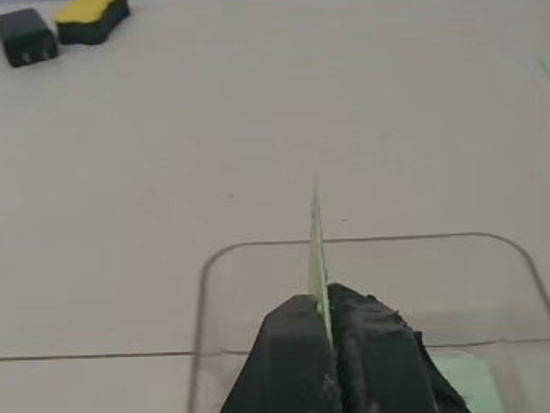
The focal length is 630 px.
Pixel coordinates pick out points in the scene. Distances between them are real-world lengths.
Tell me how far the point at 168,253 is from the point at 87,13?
0.304 meters

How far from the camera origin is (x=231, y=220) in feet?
1.066

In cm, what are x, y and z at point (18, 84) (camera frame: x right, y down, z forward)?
(-19.1, -9.1, 47.9)

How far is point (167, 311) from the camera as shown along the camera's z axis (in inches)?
10.70

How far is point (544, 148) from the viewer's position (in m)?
0.369

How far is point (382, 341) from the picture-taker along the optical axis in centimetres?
7.3

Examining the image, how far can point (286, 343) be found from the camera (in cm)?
7.4

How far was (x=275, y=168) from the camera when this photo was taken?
36.5cm

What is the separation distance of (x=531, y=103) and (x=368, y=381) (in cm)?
39.0

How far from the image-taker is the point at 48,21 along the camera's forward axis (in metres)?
0.561

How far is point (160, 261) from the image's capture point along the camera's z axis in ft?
0.987

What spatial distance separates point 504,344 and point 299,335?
0.635 ft

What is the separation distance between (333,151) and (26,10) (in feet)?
1.059

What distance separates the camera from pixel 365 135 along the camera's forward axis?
1.282ft

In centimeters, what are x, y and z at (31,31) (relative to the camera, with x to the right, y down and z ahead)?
(-18.8, -13.5, 49.8)

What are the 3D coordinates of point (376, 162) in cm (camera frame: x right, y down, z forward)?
(5.8, -2.4, 36.4)
